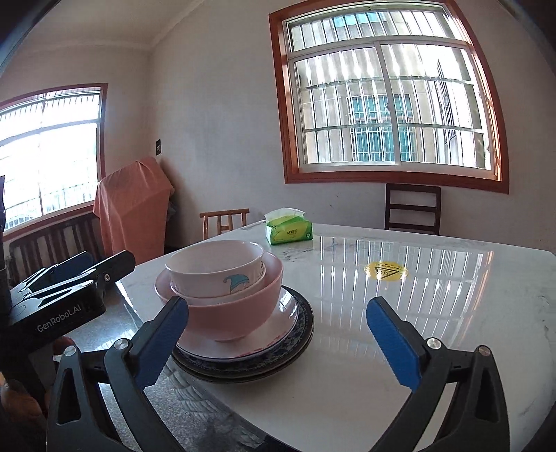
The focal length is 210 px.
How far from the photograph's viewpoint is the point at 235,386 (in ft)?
0.61

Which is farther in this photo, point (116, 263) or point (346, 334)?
point (346, 334)

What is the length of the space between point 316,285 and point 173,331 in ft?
1.08

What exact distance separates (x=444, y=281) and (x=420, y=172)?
94.0cm

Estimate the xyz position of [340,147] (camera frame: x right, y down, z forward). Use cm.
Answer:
(45.6, -64.1, 141.3)

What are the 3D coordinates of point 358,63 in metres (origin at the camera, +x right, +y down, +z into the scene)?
(0.592, -1.264, 1.098)

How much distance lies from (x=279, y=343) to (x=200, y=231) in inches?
83.83

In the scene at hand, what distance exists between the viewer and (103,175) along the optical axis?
6.631ft

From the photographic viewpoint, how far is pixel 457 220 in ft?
2.97

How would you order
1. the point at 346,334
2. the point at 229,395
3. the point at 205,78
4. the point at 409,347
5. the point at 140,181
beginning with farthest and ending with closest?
the point at 140,181 > the point at 205,78 > the point at 346,334 > the point at 229,395 > the point at 409,347

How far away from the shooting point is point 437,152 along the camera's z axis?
1.04m

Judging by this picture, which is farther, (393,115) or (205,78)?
(205,78)

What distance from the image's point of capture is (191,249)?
25.9 cm

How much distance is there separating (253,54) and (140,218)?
1876mm

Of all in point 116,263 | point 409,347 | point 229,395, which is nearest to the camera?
point 409,347

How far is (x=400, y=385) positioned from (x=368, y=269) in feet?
0.95

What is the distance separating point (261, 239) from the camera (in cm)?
71.4

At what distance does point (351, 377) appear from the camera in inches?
7.21

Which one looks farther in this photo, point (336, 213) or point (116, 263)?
point (336, 213)

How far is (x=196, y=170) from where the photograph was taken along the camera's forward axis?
6.516 ft

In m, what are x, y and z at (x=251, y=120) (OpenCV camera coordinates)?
(-0.207, -0.909, 1.502)

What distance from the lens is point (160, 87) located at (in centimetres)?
204.4

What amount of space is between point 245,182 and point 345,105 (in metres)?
0.99
